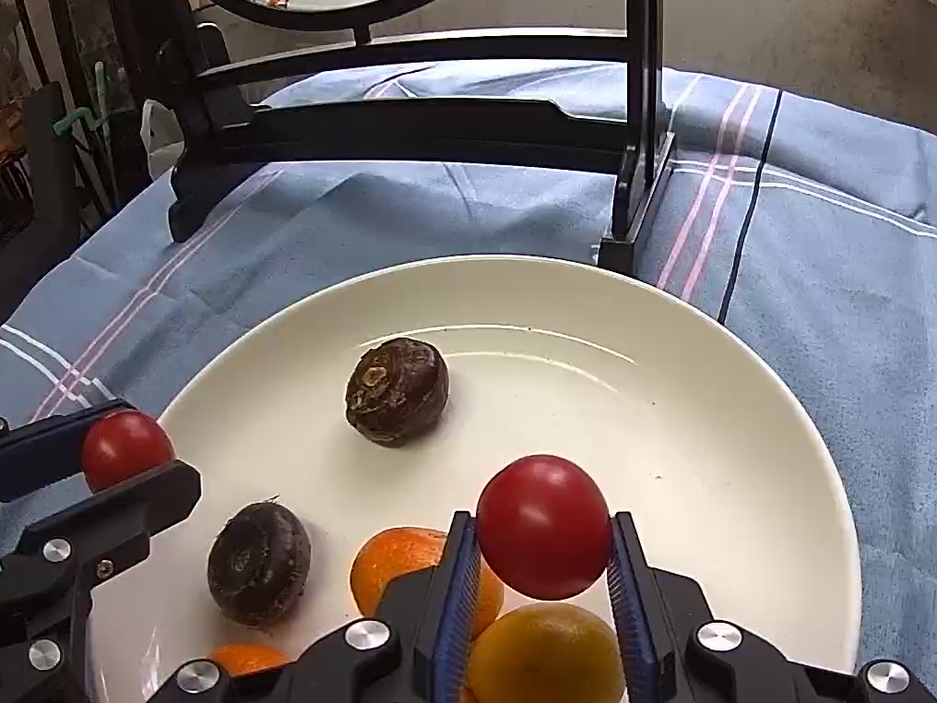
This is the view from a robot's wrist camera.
To shift the view from the tomato at (540, 517) toward the dark wrinkled fruit at (397, 384), should the camera pan right or left?
Answer: Left
If someone behind the camera can't find the dark wrinkled fruit at (397, 384), should I say check to the left or right of the tomato at (540, 517)?
Answer: Left
Suppose the tomato at (540, 517) and the dark wrinkled fruit at (397, 384) traded spots. Would the tomato at (540, 517) then be farther from the camera than the dark wrinkled fruit at (397, 384)?
Answer: Yes
Suppose the image is rotated 180 degrees. Which of the tomato at (540, 517) or the dark wrinkled fruit at (397, 384) would end up nearer the top edge?
Answer: The tomato
